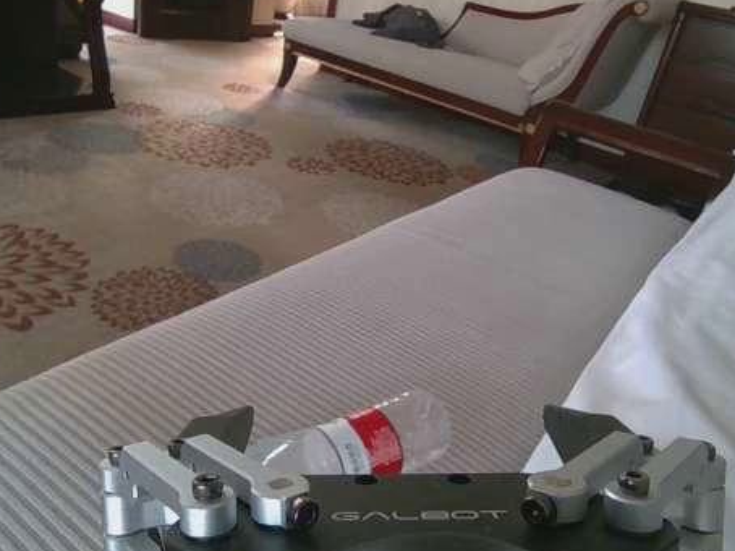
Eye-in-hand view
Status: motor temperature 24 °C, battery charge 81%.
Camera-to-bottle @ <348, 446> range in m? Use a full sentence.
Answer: The bottle @ <348, 446> sits 0.49 meters from the camera.
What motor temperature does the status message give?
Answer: 24 °C
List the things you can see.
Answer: Gripper, plastic bottle, striped bench or bed, couch, dark cloth, patterned carpet
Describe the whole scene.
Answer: The view looks over a gripper toward a pale striped padded surface, with white fabric along the right side. A clear bottle with a red and white label lies by the gripper. Beyond it are a carpet with round flower-like patterns and a wood-framed couch with something dark on it.
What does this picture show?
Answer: A robot gripper is near a clear plastic bottle lying on a striped padded surface in a carpeted room.
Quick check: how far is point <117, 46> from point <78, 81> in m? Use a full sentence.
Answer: The distance separating point <117, 46> and point <78, 81> is roughly 1.20 meters.
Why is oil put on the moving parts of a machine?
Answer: Oil reduces friction and wear between the parts.
